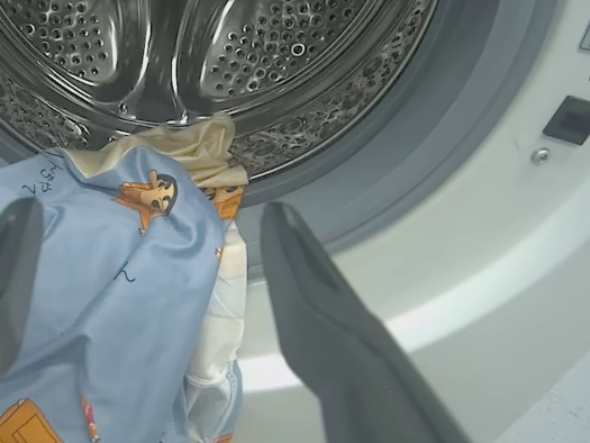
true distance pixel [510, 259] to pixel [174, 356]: 18.3 centimeters
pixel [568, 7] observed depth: 23.6 centimeters
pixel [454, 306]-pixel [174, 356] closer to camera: pixel [174, 356]
